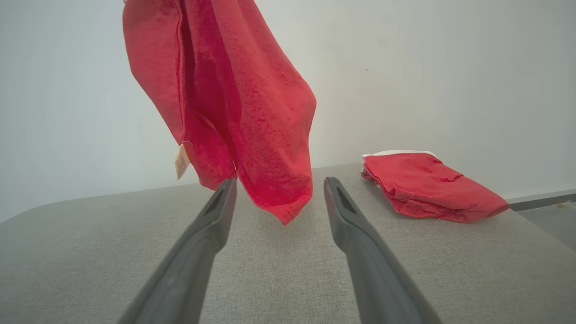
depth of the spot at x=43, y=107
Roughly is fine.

61 centimetres

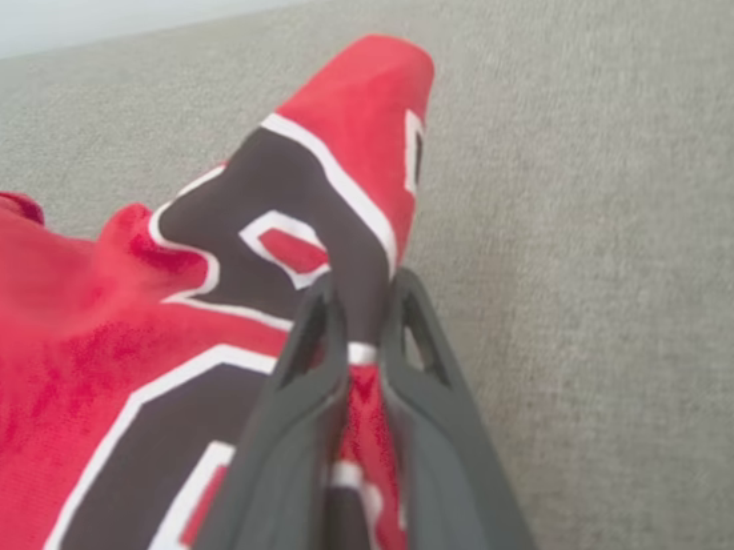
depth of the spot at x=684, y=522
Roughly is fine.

13 centimetres

